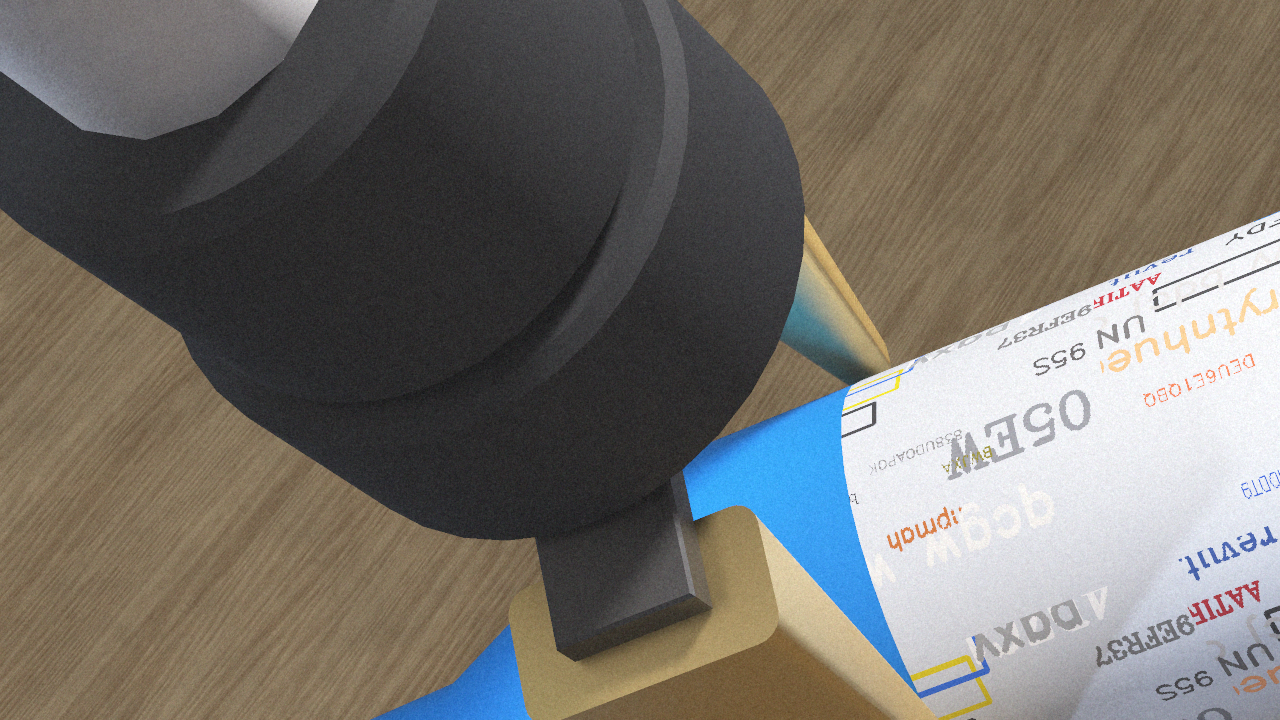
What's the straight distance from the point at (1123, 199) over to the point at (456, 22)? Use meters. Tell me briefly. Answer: Around 1.936m, point to point.
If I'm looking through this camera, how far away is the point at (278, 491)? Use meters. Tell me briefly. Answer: 2.116m.
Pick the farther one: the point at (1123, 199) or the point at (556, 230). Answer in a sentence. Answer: The point at (1123, 199) is deeper.
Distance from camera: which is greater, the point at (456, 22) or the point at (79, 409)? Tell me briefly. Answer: The point at (79, 409).
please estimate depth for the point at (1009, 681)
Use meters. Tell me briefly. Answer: Looks like 0.521m.
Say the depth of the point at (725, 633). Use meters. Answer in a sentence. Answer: I'd say 0.422m.
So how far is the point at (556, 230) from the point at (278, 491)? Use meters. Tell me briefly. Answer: 1.744m
